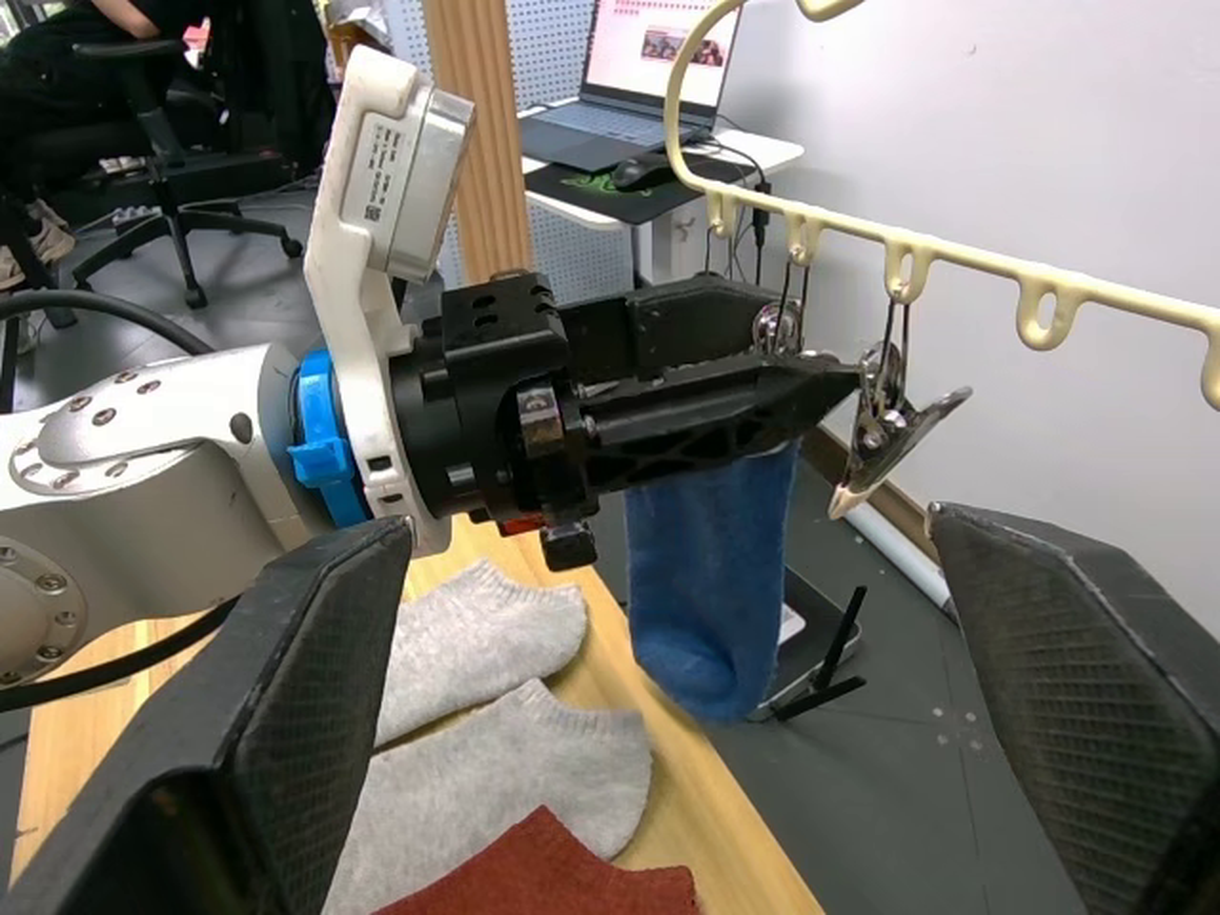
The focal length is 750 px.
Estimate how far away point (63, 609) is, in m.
0.167
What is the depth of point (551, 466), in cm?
16.9
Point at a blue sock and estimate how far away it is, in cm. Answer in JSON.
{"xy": [706, 532], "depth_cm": 21.9}
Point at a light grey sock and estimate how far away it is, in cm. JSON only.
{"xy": [485, 633], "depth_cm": 37.0}
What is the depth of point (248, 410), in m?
0.162
